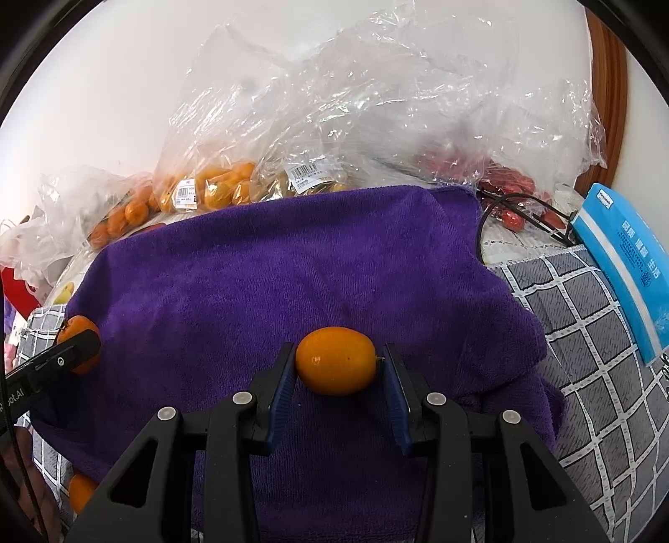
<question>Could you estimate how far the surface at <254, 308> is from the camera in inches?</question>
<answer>About 6.3 inches from the camera.</answer>
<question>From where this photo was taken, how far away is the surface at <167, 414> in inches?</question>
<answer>2.4 inches.</answer>
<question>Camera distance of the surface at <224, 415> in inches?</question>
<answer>2.6 inches.</answer>
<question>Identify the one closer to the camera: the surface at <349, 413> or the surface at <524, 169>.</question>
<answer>The surface at <349, 413>.</answer>
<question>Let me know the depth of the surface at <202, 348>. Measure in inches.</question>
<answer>5.5 inches.</answer>
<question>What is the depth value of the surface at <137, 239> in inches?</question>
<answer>Maybe 7.5 inches.</answer>
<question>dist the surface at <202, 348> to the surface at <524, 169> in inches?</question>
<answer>Best guess: 13.7 inches.</answer>
